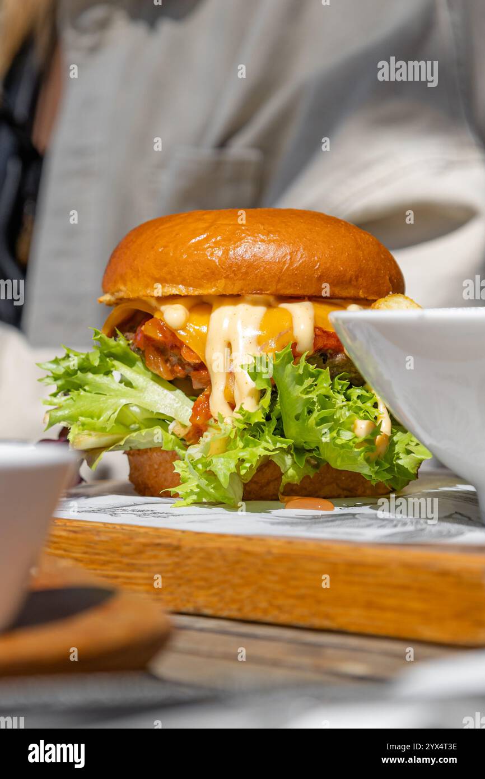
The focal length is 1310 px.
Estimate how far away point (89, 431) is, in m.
0.52
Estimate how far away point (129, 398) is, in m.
0.51
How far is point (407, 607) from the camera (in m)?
0.35
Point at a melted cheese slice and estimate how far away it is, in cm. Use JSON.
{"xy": [233, 335], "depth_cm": 48.7}
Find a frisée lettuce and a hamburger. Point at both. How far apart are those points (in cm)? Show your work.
Frisée lettuce: at (236, 443), depth ≈ 47.5 cm
Hamburger: at (237, 361), depth ≈ 48.4 cm
Offset in the image plane ≈ 3.0 cm
Depth offset = 48.4 - 47.5 = 0.9 cm
Straight-line distance = √(offset in the image plane² + depth offset²) = √(3.0² + 0.9²) = 3.1 cm
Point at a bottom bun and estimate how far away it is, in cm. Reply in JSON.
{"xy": [259, 486], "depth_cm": 49.4}
